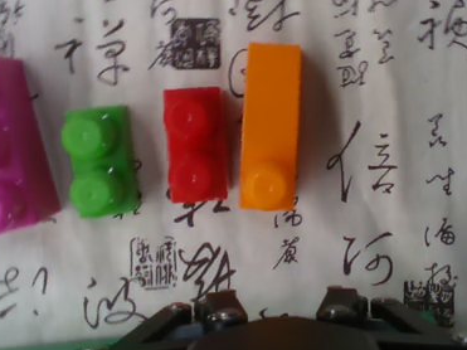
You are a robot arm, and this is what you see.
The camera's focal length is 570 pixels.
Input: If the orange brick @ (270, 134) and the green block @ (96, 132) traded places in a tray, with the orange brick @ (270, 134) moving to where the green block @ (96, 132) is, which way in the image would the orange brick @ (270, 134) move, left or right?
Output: Left
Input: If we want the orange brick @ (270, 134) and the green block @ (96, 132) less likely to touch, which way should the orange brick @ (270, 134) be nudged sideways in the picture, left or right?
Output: Right
